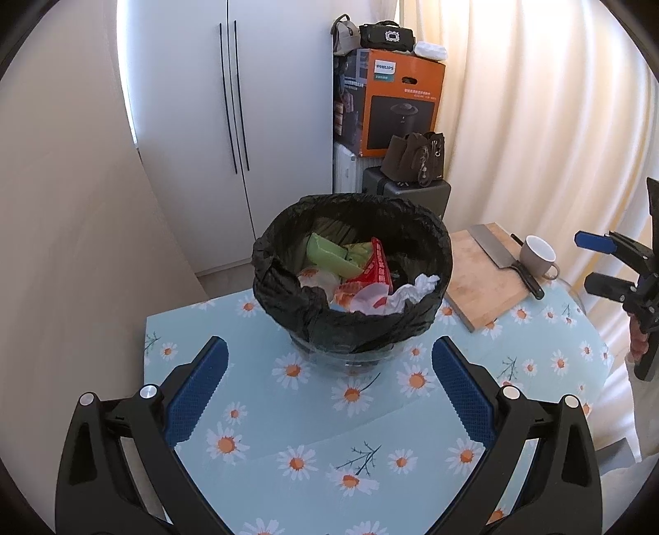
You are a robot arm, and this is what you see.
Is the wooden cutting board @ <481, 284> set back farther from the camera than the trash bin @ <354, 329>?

yes

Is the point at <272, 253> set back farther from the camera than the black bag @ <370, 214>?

no

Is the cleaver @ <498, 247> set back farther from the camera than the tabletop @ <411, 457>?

yes

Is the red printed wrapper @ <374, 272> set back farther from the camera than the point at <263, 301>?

yes

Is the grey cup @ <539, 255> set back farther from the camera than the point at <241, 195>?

no

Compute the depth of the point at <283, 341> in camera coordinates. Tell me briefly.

The estimated depth of the point at <283, 341> from the camera is 41 cm.

